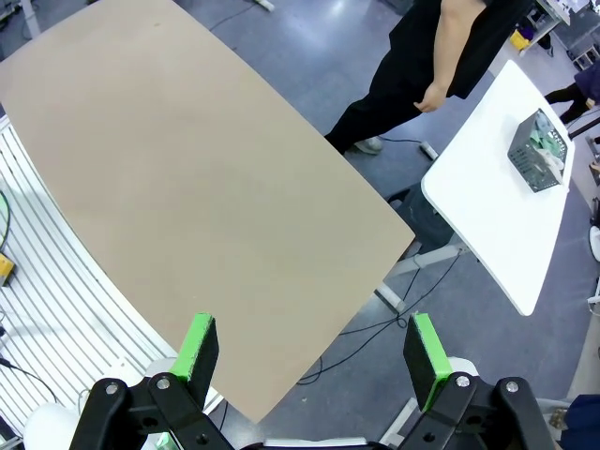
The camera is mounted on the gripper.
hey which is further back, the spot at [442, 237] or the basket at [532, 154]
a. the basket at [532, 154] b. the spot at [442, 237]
b
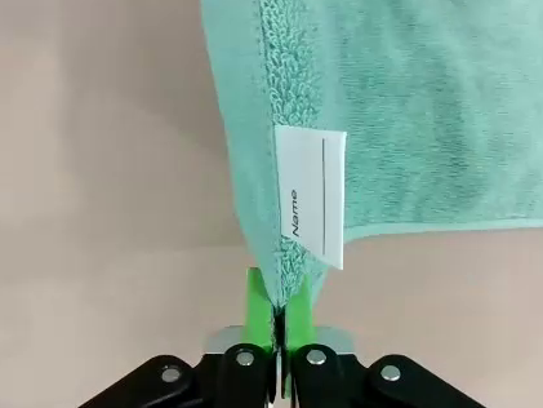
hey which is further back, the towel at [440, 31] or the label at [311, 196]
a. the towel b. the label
a
